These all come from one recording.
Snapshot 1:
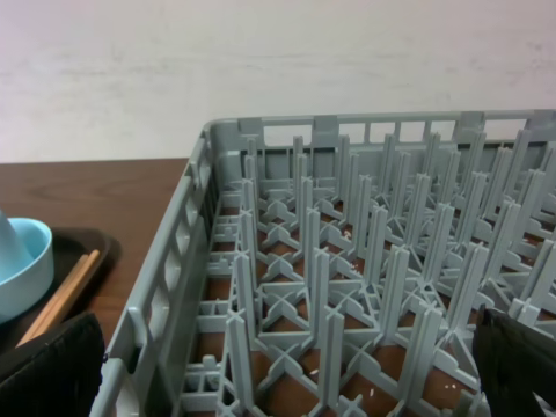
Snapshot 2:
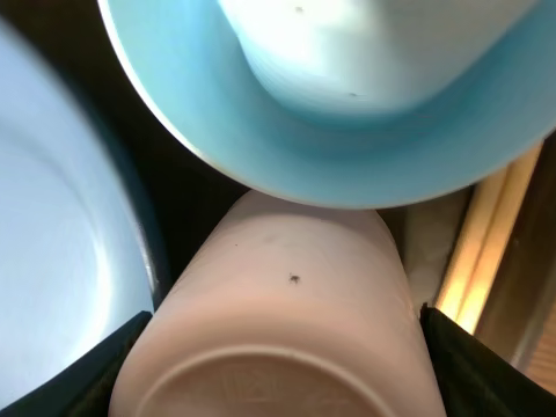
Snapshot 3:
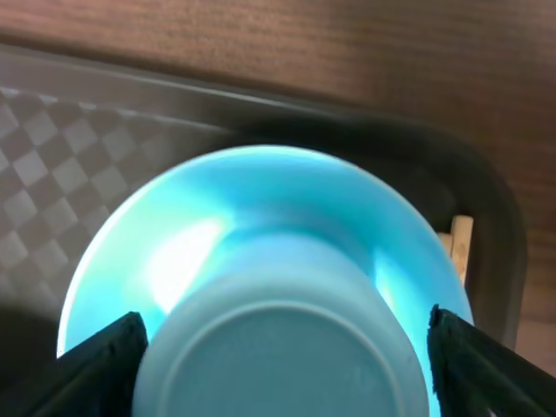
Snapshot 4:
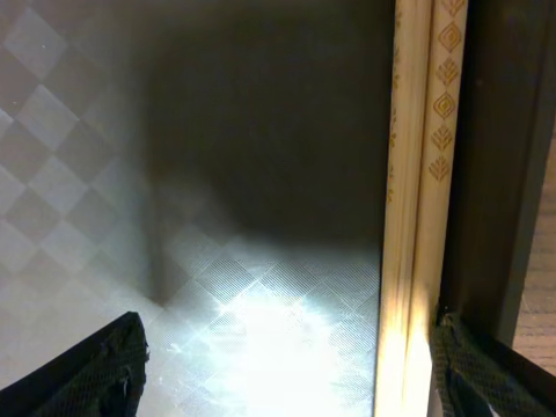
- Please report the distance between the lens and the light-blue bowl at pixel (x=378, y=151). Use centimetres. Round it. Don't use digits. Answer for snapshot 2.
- eleven centimetres
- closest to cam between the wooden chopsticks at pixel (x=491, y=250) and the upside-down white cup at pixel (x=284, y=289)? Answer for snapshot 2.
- the upside-down white cup
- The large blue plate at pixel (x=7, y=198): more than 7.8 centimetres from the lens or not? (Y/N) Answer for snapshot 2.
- Y
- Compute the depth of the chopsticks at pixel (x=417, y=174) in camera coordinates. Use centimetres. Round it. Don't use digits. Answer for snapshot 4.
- nine centimetres
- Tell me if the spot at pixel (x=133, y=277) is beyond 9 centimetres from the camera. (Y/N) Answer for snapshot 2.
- Y
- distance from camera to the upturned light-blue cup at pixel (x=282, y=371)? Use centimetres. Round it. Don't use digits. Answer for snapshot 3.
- seven centimetres
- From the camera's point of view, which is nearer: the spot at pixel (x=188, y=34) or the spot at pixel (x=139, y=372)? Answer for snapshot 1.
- the spot at pixel (x=139, y=372)
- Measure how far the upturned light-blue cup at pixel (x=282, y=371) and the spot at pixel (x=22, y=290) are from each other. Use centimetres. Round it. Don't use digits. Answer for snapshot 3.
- fourteen centimetres
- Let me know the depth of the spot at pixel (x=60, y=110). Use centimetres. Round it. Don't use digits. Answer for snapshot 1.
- fifty-seven centimetres
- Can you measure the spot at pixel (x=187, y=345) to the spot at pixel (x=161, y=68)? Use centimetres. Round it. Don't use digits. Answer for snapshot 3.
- fourteen centimetres
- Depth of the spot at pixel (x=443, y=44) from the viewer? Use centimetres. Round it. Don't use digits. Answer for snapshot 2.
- eleven centimetres
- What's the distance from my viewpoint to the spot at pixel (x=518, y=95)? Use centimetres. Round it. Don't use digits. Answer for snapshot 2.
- nine centimetres
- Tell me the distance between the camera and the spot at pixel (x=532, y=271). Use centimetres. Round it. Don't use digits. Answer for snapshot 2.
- thirteen centimetres
